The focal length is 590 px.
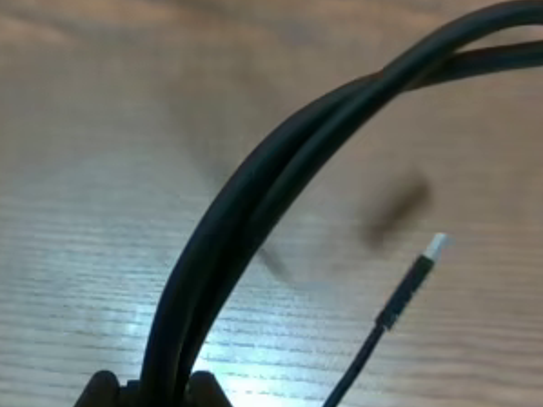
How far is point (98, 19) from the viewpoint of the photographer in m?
0.242

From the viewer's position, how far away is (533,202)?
0.956 ft

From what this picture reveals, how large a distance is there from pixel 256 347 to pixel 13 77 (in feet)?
0.553

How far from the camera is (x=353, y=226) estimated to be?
28.1cm

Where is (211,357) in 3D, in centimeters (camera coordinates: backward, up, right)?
(-28.6, -7.4, -3.0)

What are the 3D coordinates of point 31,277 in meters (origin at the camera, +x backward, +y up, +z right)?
(-0.262, -0.035, -0.112)

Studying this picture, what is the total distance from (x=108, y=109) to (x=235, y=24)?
0.066 metres

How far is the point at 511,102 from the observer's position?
0.915ft

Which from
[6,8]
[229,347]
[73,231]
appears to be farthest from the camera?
[229,347]

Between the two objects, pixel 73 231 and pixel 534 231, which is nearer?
pixel 73 231

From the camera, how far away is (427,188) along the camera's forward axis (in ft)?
0.925

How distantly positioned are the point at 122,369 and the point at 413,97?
0.184 m

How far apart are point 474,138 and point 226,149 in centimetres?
10.9

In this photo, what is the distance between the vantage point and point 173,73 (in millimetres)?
252

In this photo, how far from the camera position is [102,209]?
0.855 feet

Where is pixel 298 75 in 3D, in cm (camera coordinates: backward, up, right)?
(-26.1, 5.5, 1.0)

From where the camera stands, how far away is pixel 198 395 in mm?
82

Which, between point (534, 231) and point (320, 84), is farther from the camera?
point (534, 231)

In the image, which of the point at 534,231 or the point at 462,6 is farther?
the point at 534,231

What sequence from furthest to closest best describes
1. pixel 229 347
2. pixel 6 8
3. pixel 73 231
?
pixel 229 347 > pixel 73 231 > pixel 6 8

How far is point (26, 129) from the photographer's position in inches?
9.72

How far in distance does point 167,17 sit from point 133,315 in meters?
0.137
